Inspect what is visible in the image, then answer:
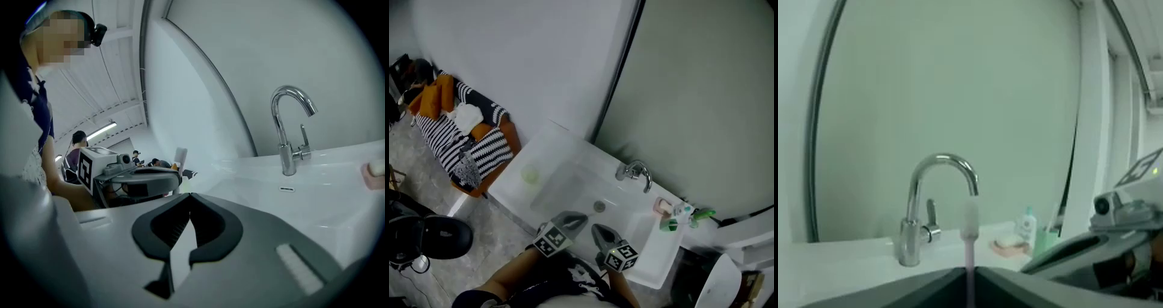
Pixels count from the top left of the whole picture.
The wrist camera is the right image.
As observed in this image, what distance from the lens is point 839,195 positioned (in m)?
0.462

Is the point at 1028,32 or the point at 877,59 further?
the point at 1028,32

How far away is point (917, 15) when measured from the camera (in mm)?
582

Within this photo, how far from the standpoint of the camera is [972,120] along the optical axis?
74.6cm

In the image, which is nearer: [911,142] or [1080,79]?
[911,142]

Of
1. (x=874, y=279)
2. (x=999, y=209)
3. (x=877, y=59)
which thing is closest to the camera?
(x=874, y=279)

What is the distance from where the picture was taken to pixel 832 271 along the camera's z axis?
276mm

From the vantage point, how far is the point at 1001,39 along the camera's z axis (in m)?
0.818

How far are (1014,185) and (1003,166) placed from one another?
5.33 inches

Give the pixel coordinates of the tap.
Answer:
(933, 203)

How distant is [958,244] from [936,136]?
374mm

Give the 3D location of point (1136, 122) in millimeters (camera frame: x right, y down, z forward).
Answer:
(2492, -554, 2243)

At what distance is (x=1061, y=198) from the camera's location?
1282mm

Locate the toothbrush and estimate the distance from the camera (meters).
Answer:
[970, 225], 0.116 meters

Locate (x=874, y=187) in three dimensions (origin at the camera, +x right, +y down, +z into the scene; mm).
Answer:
(-295, 98, 526)

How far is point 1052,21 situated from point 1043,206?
126.8 cm

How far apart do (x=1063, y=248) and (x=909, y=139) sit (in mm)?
545

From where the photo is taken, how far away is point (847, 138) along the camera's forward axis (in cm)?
47.7

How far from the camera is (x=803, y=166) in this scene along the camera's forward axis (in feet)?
1.259
